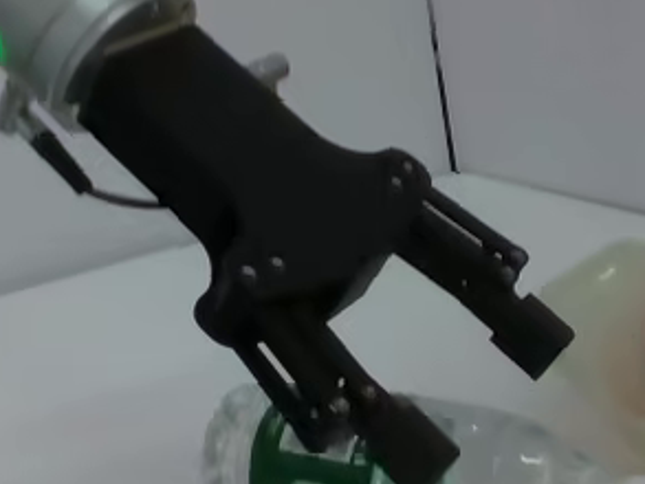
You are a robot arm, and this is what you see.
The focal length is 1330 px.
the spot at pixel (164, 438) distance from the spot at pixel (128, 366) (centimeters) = 11
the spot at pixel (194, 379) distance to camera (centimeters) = 71
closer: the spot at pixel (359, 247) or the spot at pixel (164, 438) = spot at pixel (359, 247)
